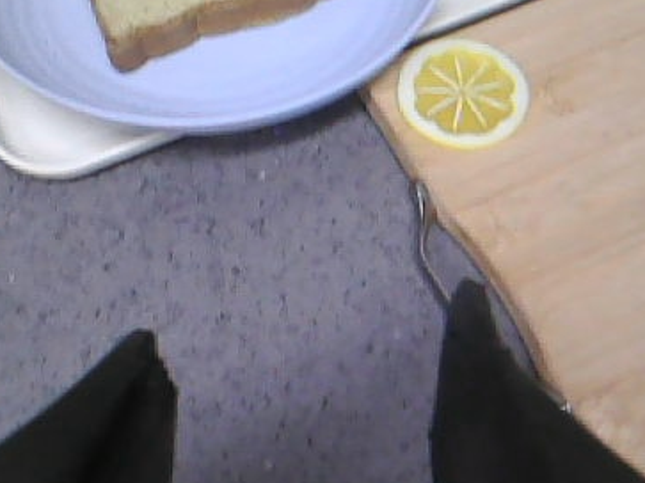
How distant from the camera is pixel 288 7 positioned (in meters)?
0.394

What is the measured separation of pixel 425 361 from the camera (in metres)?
0.345

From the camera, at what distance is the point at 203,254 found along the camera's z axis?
365mm

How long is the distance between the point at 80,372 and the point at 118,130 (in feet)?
0.359

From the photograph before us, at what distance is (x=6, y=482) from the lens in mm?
81

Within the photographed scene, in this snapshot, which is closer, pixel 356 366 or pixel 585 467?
pixel 585 467

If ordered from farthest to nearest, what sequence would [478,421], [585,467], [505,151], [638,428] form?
[505,151]
[638,428]
[478,421]
[585,467]

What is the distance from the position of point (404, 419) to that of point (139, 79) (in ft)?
0.613

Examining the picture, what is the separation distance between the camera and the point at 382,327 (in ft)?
1.151

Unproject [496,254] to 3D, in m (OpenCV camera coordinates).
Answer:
(0.069, 0.005, 0.346)

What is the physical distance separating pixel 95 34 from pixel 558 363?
0.834 feet

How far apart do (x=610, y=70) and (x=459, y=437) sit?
0.311 meters

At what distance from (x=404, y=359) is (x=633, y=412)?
0.280 ft

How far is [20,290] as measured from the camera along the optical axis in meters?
0.358

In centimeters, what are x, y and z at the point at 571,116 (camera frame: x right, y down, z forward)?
(10.8, -5.4, 37.6)

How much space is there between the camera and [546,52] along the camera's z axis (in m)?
0.392

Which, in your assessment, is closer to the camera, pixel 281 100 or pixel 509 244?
pixel 509 244

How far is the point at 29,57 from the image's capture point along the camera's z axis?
376 millimetres

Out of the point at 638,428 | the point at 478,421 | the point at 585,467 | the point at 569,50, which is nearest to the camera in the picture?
the point at 585,467

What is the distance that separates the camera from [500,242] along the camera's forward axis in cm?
34.9

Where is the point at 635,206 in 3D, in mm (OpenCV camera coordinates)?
(127, -14, 356)

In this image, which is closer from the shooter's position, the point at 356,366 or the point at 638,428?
the point at 638,428

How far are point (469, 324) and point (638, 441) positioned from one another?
0.735ft
